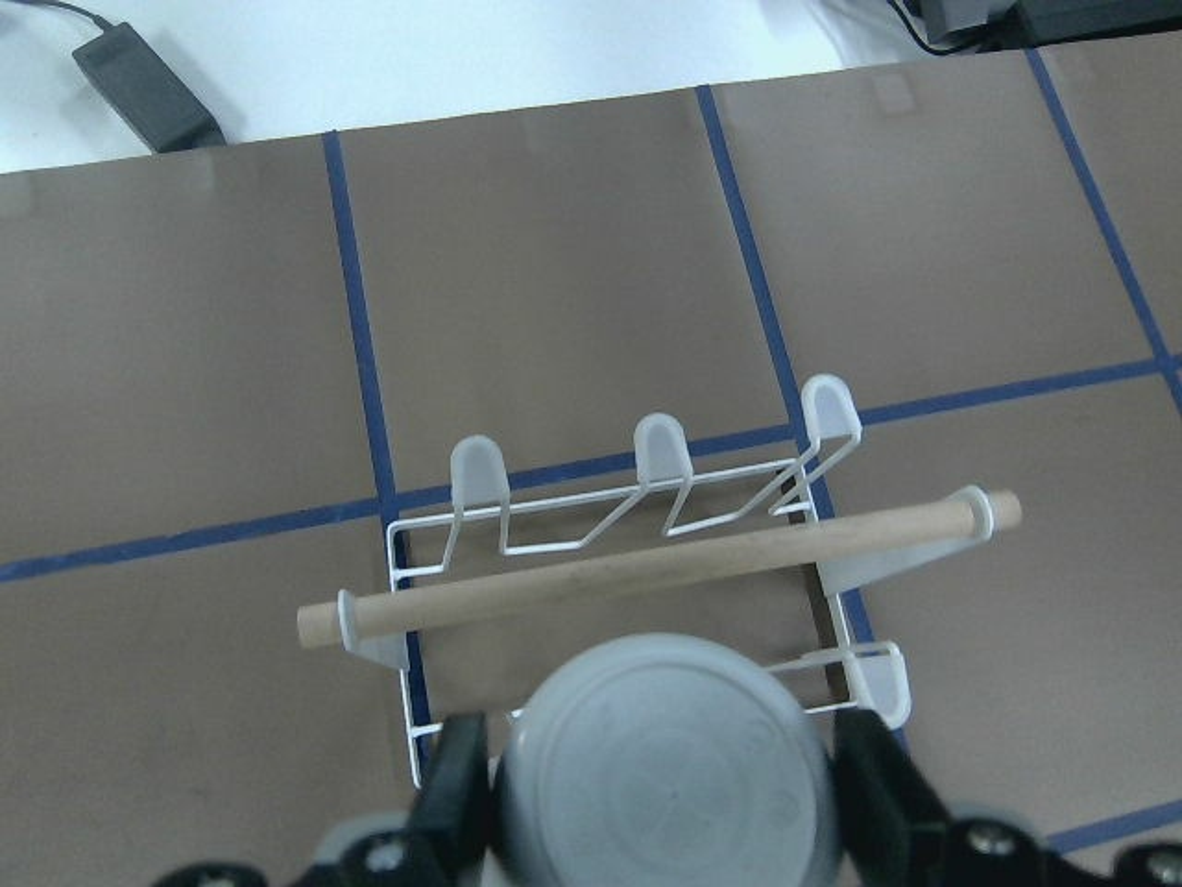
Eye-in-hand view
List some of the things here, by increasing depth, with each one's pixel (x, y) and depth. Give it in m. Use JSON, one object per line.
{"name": "wooden dowel", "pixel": [669, 566], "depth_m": 0.285}
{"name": "white wire rack", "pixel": [876, 675], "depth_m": 0.297}
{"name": "black power adapter", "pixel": [132, 78], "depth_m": 0.581}

